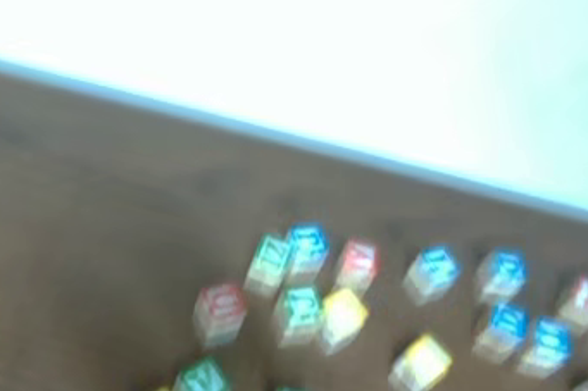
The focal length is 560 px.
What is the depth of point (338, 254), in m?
0.539
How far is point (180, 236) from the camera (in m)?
0.517
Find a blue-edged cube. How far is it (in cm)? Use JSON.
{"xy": [435, 271], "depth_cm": 51.1}
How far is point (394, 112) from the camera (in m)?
0.589
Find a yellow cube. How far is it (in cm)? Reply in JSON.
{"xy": [419, 369], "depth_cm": 44.6}
